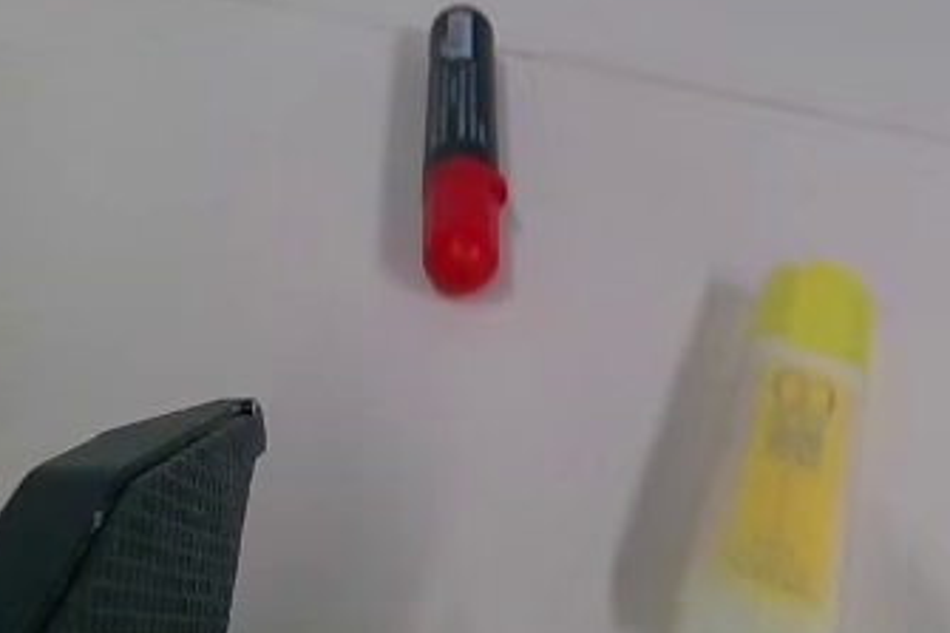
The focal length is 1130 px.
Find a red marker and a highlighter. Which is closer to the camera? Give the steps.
Red marker: pixel (460, 183), depth ≈ 23.7 cm
Highlighter: pixel (775, 475), depth ≈ 18.6 cm
Comparison: 18.6 < 23.7
Closer to the camera: highlighter
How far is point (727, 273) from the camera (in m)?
0.26
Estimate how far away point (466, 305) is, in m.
0.22
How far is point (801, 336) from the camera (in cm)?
21.8
